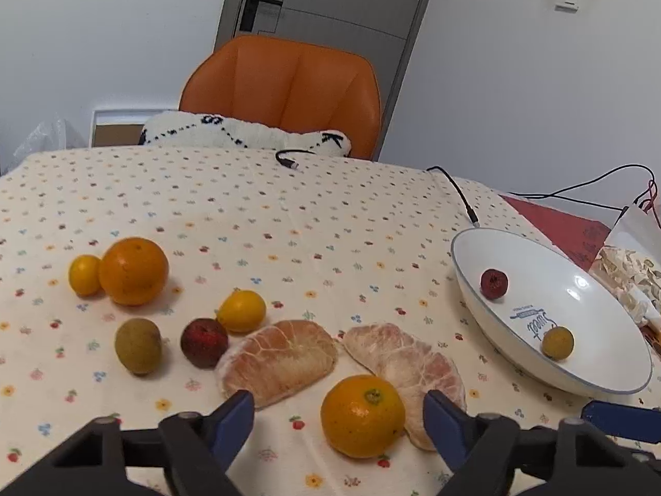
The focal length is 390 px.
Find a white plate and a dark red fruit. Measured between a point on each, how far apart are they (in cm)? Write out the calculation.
White plate: pixel (547, 293), depth ≈ 34.6 cm
Dark red fruit: pixel (203, 337), depth ≈ 18.6 cm
Gap in the image plane ≈ 27.7 cm
Depth gap = 34.6 - 18.6 = 16.0 cm
Distance = sqrt(gap in the image plane^2 + depth gap^2) = sqrt(27.7^2 + 16.0^2) = 32.0 cm
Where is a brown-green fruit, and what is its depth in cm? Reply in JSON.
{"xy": [136, 337], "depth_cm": 16.8}
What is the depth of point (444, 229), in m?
0.421
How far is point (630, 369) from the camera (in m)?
0.249
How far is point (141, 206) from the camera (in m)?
0.303
